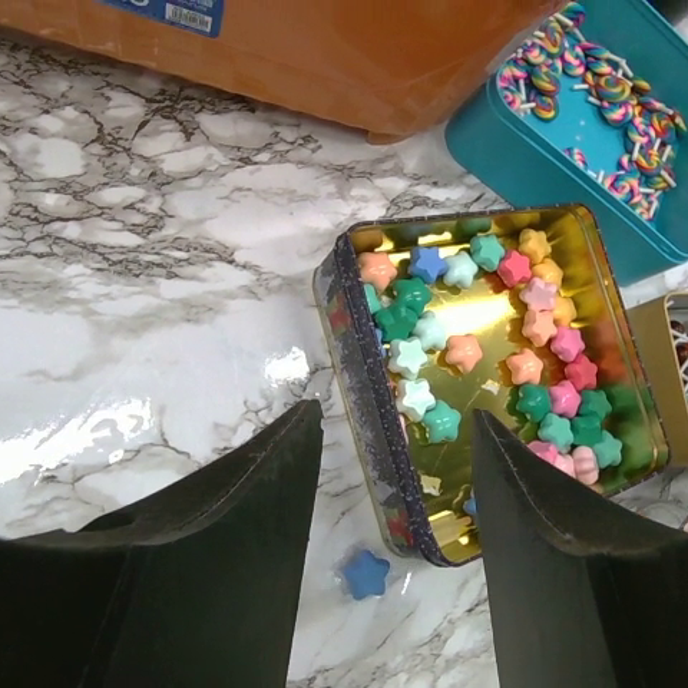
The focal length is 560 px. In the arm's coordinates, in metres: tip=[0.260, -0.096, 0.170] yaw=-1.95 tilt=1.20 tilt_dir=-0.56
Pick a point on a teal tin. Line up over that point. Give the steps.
Teal tin: pixel (513, 151)
Going straight down, the gripper lands at: (275, 465)
Gap right in the picture ~ 0.125 m
Gap up in the picture ~ 0.194 m
Picture right, in the arm's axes = (cos(yaw), sin(yaw)) = (cos(-1.95), sin(-1.95)) = (-0.370, -0.929)
Picture up, in the arm's axes = (-sin(yaw), cos(yaw)) = (0.929, -0.370)
Move = gap right * picture right + gap up * picture up = 0.125 * (-0.370, -0.929) + 0.194 * (0.929, -0.370) = (0.134, -0.188) m
New position = tip + move = (0.260, -0.096) + (0.134, -0.188) = (0.394, -0.284) m
Length of the move = sqrt(0.134**2 + (-0.188)**2) = 0.231 m
Lined up before the move (within 0.02 m)? 0.231 >= 0.02, so no
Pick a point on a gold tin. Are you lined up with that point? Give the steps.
Gold tin: pixel (650, 318)
Going straight down, the gripper lands at: (275, 465)
Gap right in the picture ~ 0.237 m
Gap up in the picture ~ 0.103 m
Picture right, in the arm's axes = (cos(yaw), sin(yaw)) = (cos(-1.95), sin(-1.95)) = (-0.370, -0.929)
Picture up, in the arm's axes = (-sin(yaw), cos(yaw)) = (0.929, -0.370)
Move = gap right * picture right + gap up * picture up = 0.237 * (-0.370, -0.929) + 0.103 * (0.929, -0.370) = (0.008, -0.258) m
New position = tip + move = (0.260, -0.096) + (0.008, -0.258) = (0.268, -0.354) m
Length of the move = sqrt(0.008**2 + (-0.258)**2) = 0.258 m
Lined up (within 0.02 m)? 0.258 >= 0.02, so no
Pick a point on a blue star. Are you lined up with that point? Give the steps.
Blue star: pixel (363, 572)
Going straight down, the gripper lands at: (275, 465)
Gap right in the picture ~ 0.045 m
Gap up in the picture ~ -0.052 m
Picture right, in the arm's axes = (cos(yaw), sin(yaw)) = (cos(-1.95), sin(-1.95)) = (-0.370, -0.929)
Picture up, in the arm's axes = (-sin(yaw), cos(yaw)) = (0.929, -0.370)
Move = gap right * picture right + gap up * picture up = 0.045 * (-0.370, -0.929) + (-0.052) * (0.929, -0.370) = (-0.065, -0.023) m
New position = tip + move = (0.260, -0.096) + (-0.065, -0.023) = (0.195, -0.119) m
Length of the move = sqrt((-0.065)**2 + (-0.023)**2) = 0.069 m
Lined up (within 0.02 m)? 0.069 >= 0.02, so no
